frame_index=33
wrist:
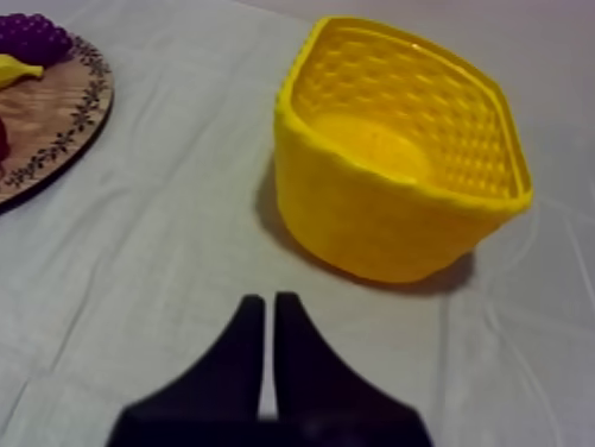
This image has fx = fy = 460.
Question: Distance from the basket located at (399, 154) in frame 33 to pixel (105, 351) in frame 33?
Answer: about 0.319 metres

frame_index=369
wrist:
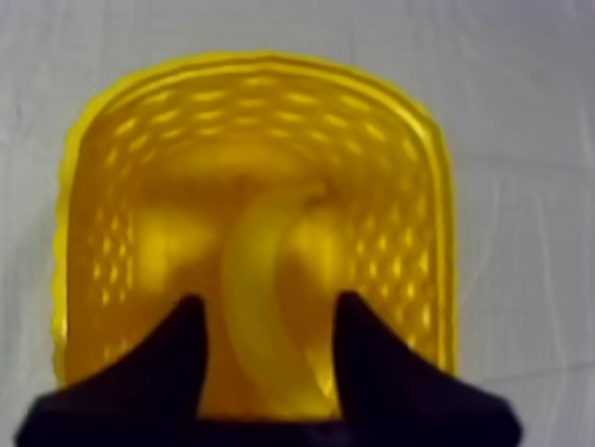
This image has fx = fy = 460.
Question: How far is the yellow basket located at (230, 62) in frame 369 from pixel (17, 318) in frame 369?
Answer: about 0.215 metres

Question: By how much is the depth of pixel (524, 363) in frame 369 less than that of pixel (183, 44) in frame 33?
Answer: 0.161 metres

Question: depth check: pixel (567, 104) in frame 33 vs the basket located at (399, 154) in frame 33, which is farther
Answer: pixel (567, 104) in frame 33

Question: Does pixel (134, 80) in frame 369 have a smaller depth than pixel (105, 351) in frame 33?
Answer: yes

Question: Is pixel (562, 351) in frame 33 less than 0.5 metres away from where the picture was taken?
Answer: yes

